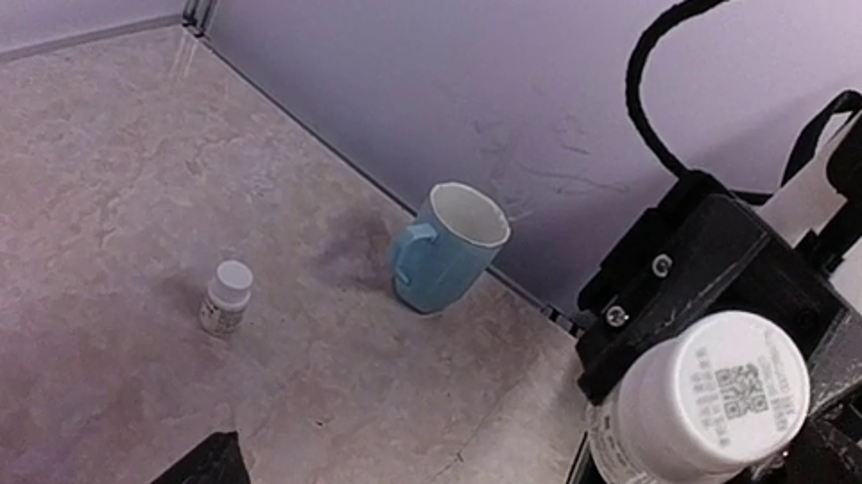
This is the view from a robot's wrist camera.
Question: If the picture were mirrored horizontally, on which side of the pale blue mug would the small white bottle @ x=224, y=298 show up, right or left?
Answer: Right

Question: To swap the places of the pale blue mug and the small white bottle @ x=224, y=298, which way in the image must the pale blue mug move, right or left?
Answer: Left

